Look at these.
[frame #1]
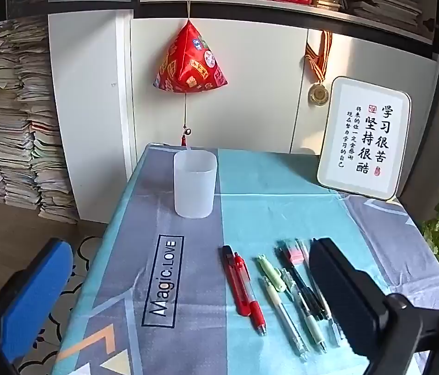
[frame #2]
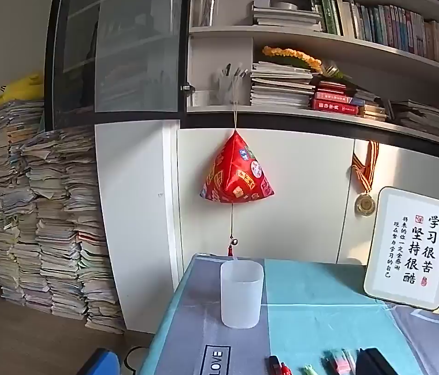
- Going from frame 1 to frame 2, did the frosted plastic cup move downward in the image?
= yes
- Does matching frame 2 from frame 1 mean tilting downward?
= no
